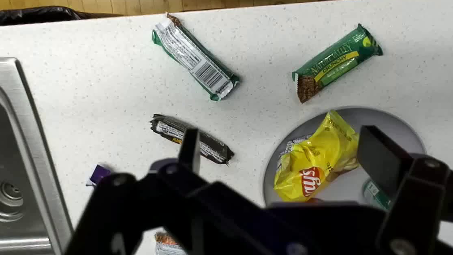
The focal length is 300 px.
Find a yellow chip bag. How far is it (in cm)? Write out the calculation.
Position in the image: (320, 158)
Endpoints: (281, 197), (353, 129)
Span in the image = sqrt((353 - 281)^2 + (197 - 129)^2) = 99 px
Physical span: about 14.9 cm
Depth = focal length * physical span / span in the image = 300 * 14.9 / 99 = 45.2 cm
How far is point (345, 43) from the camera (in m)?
0.404
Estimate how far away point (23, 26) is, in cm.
40.5
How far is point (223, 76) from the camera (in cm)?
40.9
